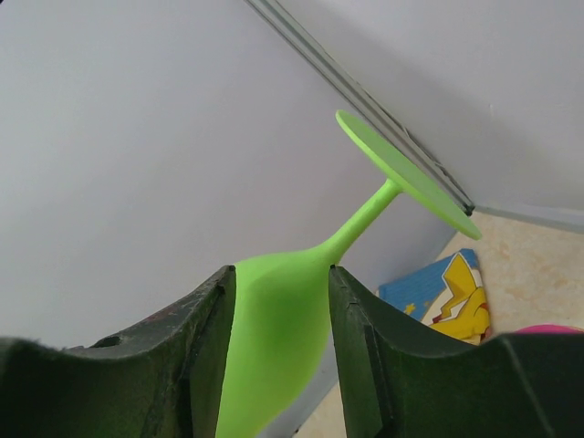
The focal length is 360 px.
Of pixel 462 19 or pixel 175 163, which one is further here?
pixel 175 163

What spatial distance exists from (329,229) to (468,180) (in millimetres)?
315

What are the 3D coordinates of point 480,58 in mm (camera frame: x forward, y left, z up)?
(449, -239, 207)

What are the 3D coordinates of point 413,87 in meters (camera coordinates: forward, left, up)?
(0.603, -0.207, 0.228)

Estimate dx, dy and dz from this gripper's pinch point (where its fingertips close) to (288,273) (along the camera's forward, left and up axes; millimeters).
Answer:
(8, -2, -2)

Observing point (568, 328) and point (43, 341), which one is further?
point (43, 341)

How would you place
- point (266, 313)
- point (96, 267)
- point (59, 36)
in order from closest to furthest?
point (266, 313) → point (59, 36) → point (96, 267)

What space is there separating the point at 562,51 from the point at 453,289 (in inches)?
17.00

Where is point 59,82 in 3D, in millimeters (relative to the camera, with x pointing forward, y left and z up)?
(613, 403, 242)

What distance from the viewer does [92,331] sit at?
71.2 centimetres

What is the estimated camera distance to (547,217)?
0.63 meters

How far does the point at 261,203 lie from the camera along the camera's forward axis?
0.74 m

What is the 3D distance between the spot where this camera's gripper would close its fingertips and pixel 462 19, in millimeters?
423

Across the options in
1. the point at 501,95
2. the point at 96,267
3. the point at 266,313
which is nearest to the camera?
the point at 266,313

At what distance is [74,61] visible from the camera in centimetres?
61.2

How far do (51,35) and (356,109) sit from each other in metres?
0.56

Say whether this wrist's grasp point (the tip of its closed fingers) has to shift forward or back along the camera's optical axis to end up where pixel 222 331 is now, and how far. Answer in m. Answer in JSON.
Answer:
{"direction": "back", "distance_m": 0.035}

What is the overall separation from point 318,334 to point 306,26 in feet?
2.15

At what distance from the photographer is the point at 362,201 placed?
2.594ft

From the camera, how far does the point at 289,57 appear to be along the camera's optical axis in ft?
2.27

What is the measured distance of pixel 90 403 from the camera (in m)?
0.04

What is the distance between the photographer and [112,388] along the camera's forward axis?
0.05 meters

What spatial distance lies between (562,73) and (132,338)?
0.49 metres

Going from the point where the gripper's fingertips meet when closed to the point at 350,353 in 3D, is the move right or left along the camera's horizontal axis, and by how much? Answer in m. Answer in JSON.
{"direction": "right", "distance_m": 0.020}

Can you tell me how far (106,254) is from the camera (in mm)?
687

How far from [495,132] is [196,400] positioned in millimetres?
614

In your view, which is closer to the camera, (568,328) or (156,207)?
(568,328)
